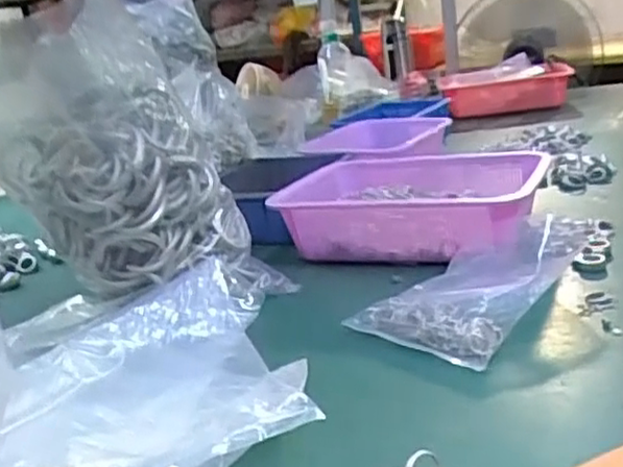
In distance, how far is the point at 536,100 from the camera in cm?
149.8

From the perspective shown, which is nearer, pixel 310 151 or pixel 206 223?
pixel 206 223

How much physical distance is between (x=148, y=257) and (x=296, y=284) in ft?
0.57

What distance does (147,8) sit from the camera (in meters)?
1.52

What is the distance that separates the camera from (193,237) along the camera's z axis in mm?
748

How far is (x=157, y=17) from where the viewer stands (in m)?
1.53

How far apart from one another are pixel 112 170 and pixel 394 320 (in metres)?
0.30

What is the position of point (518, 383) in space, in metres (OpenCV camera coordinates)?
(0.153, 0.111, 0.529)

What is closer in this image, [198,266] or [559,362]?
[559,362]

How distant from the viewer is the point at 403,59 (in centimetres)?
284.5

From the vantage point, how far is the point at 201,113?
3.807 ft

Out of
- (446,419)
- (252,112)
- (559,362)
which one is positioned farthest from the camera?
(252,112)

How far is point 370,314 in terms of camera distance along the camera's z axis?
0.66 m

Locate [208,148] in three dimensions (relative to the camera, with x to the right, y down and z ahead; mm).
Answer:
(-161, -133, 1127)

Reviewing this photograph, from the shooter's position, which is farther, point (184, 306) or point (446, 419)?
point (184, 306)

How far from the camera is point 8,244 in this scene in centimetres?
103.9

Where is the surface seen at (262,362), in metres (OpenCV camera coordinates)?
(-0.041, 0.109, 0.607)

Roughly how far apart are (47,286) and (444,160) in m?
0.55

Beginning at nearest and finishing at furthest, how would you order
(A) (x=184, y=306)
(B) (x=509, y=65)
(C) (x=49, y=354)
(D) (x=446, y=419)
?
1. (D) (x=446, y=419)
2. (C) (x=49, y=354)
3. (A) (x=184, y=306)
4. (B) (x=509, y=65)

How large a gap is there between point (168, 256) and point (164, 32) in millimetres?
966

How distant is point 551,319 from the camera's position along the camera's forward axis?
1.991 feet

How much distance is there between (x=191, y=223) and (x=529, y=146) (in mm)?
714

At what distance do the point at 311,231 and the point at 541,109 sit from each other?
2.857 feet
